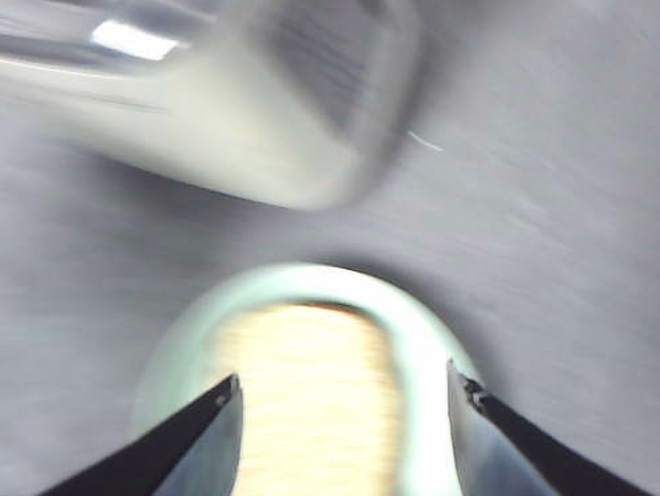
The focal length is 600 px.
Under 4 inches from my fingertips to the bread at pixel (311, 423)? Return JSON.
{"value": false}
